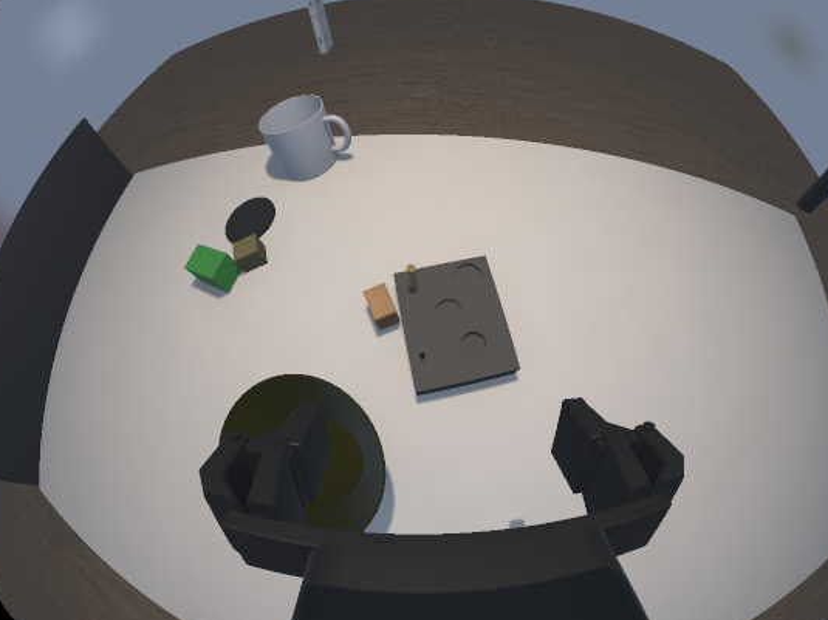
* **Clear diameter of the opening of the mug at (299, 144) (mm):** 94
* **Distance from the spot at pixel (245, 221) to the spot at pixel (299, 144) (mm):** 138
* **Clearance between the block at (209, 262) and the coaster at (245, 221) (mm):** 31
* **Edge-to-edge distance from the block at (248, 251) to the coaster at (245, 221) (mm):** 17
